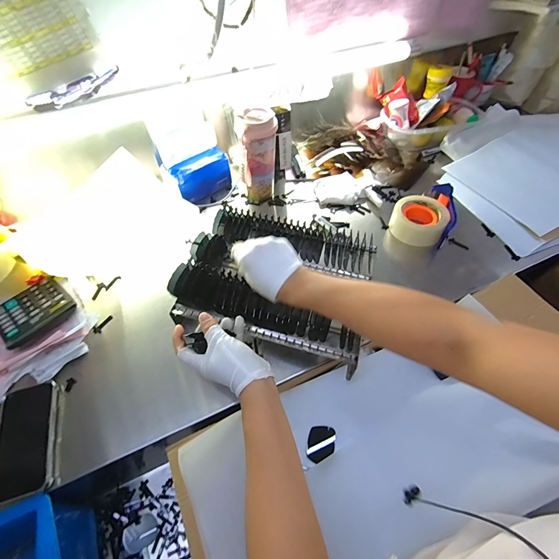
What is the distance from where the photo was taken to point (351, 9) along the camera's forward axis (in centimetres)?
71.8

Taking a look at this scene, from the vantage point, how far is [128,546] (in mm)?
477

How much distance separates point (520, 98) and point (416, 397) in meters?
1.001

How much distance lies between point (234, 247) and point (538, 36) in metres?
1.037

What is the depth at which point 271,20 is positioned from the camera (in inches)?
26.01

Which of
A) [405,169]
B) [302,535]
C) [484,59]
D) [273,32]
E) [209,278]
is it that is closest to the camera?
[302,535]

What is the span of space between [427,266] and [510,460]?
0.366 m

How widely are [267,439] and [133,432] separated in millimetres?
326

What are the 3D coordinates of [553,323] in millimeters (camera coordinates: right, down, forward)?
(440, 72, 510)

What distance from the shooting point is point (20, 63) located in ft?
1.791

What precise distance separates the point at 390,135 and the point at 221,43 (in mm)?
496

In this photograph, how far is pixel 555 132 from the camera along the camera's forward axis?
0.844 meters

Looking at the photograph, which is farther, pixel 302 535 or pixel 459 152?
pixel 459 152

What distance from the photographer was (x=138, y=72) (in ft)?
2.036

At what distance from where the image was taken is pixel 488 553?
0.194 metres

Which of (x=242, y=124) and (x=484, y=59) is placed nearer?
(x=242, y=124)

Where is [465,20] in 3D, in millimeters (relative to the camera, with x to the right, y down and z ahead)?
(503, -700, 867)

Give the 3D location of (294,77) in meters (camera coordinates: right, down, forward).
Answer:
(0.036, -0.489, 0.767)

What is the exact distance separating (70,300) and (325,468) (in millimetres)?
527

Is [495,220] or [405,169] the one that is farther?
[405,169]

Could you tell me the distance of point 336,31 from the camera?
29.28 inches

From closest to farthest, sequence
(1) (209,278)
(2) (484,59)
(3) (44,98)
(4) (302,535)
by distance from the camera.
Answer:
(4) (302,535)
(1) (209,278)
(3) (44,98)
(2) (484,59)

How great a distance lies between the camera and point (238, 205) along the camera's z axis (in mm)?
767
